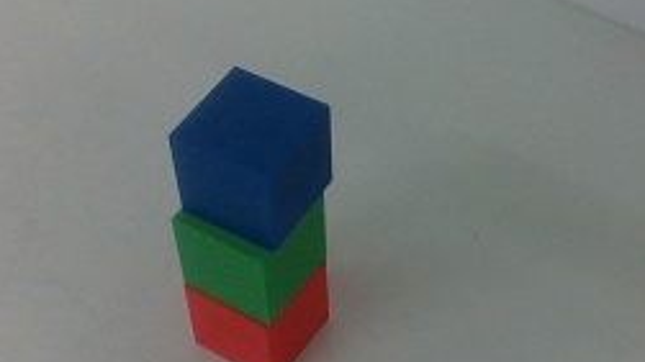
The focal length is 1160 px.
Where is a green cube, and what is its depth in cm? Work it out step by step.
Position in the image: (242, 273)
Edge pixels: (184, 270), (325, 259)
Span in pixels = √((325 − 184)² + (270 − 259)²) = 141 px
True span ≈ 6.6 cm
Depth = focal length × true span / span in pixels = 1160 × 6.6 / 141 = 54.3 cm
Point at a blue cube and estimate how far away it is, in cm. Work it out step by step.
Position in the image: (250, 142)
Edge pixels: (181, 124), (324, 188)
Span in pixels = √((324 − 181)² + (188 − 124)²) = 157 px
True span ≈ 7.0 cm
Depth = focal length × true span / span in pixels = 1160 × 7.0 / 157 = 51.7 cm
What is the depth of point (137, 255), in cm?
63.2
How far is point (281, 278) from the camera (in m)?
0.531
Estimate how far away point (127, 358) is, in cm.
59.2
